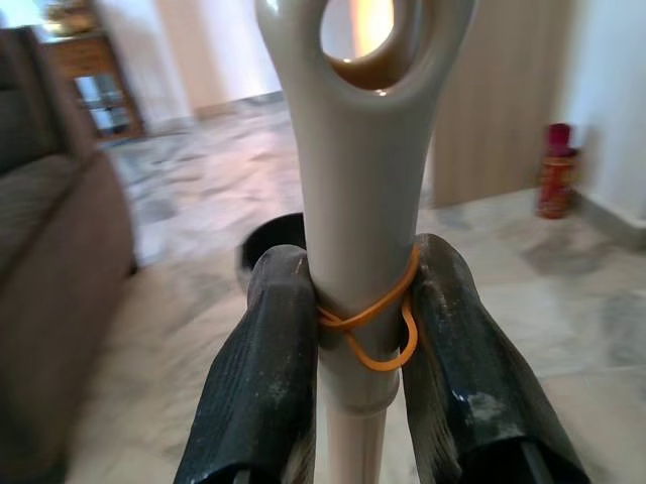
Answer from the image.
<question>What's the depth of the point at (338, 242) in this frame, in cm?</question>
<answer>7.1</answer>
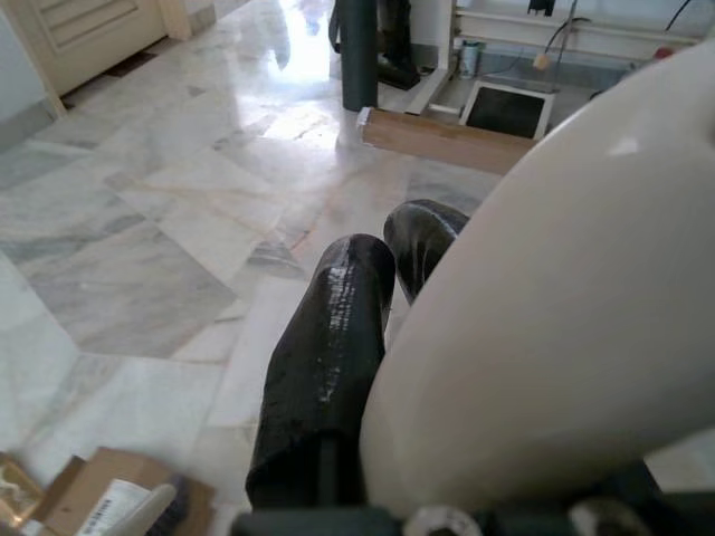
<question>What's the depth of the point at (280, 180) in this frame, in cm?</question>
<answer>123.1</answer>
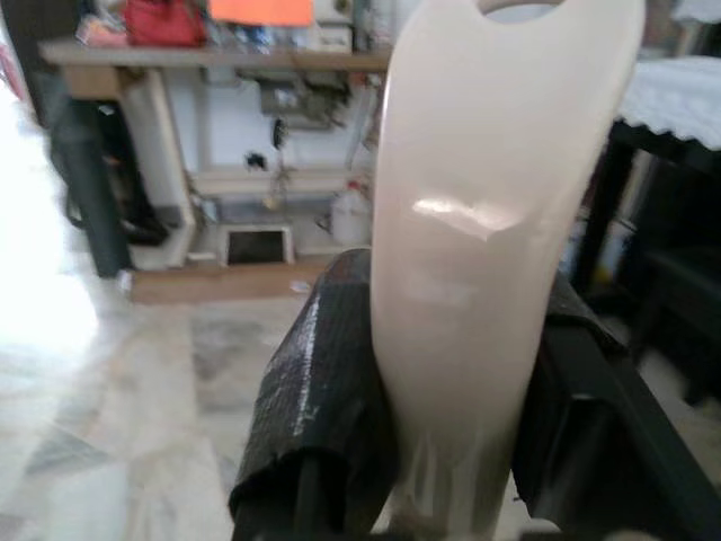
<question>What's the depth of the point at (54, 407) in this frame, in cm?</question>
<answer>102.8</answer>
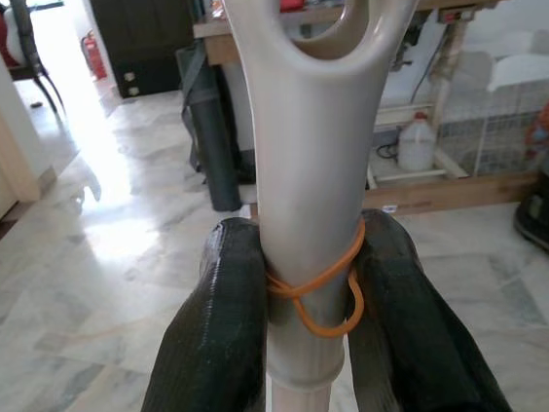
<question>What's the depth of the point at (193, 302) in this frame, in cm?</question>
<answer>6.5</answer>
